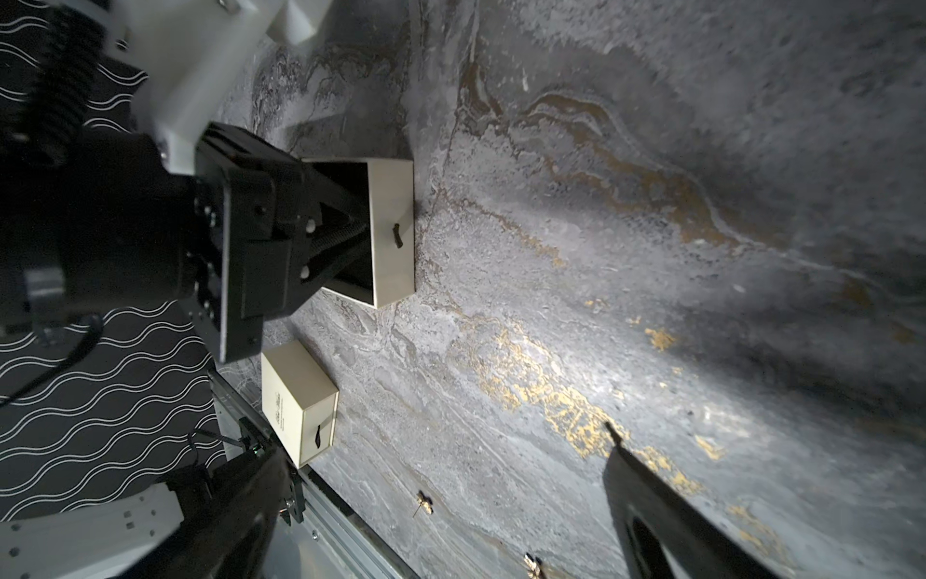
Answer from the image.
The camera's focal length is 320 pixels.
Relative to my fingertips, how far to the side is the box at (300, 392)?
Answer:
13.3 cm to the left
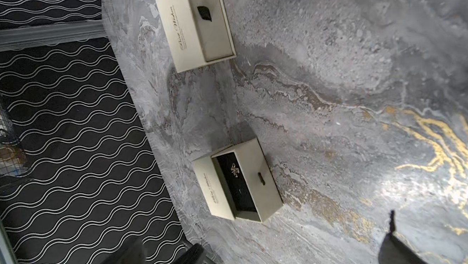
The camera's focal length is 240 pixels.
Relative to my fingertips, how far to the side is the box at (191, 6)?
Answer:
6.7 cm to the left
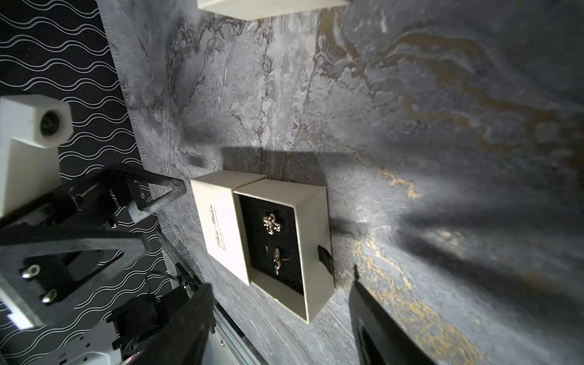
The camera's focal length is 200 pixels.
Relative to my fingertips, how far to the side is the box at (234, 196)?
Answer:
3.8 cm to the left
